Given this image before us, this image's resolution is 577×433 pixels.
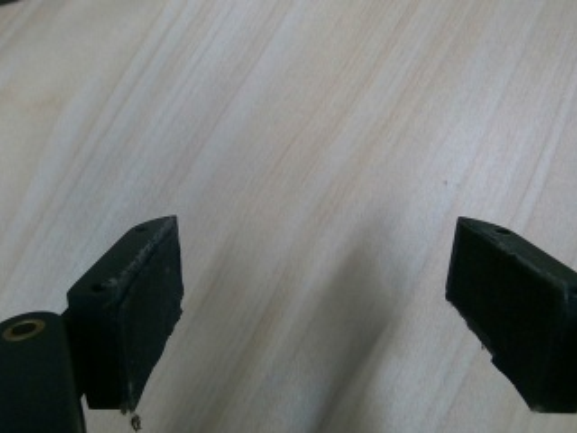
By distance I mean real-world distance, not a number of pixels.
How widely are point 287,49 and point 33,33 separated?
8.8 centimetres

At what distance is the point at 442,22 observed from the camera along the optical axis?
145 mm

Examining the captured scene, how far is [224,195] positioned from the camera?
129mm

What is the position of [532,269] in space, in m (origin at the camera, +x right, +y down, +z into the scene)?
(0.045, 0.010, 0.073)

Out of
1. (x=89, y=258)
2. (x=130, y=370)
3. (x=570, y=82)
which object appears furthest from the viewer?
(x=570, y=82)

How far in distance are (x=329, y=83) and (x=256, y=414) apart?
0.111 m

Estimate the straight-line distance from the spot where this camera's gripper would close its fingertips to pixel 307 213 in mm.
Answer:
18

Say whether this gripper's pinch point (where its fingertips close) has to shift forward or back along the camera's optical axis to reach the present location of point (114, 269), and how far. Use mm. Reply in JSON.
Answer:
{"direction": "back", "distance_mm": 42}

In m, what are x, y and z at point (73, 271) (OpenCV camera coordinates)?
(-0.068, 0.017, 0.122)

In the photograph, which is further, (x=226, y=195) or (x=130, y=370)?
(x=226, y=195)

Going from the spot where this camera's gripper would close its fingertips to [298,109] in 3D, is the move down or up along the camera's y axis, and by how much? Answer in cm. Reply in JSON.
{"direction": "up", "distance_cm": 4.5}

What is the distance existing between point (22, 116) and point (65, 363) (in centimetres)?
10.7

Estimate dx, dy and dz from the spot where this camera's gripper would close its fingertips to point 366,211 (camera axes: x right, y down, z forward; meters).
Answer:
(0.019, -0.009, 0.018)

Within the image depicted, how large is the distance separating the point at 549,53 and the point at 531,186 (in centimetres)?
5.3

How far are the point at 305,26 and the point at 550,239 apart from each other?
113 millimetres

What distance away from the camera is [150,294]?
3.06 inches

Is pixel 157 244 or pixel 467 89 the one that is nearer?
pixel 157 244

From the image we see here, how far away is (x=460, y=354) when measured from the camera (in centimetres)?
12.6

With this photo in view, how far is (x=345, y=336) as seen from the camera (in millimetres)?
124

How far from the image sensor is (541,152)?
0.458 feet

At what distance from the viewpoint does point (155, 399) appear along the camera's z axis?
11.8cm

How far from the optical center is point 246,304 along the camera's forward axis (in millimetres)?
124

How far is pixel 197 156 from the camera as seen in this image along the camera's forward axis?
130mm

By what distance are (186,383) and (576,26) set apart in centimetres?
18.9

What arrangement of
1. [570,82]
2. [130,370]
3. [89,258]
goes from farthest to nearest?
1. [570,82]
2. [89,258]
3. [130,370]

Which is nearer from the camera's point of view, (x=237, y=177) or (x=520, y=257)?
(x=520, y=257)

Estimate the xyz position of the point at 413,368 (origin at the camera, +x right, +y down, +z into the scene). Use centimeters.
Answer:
(4.0, 4.8, 12.4)
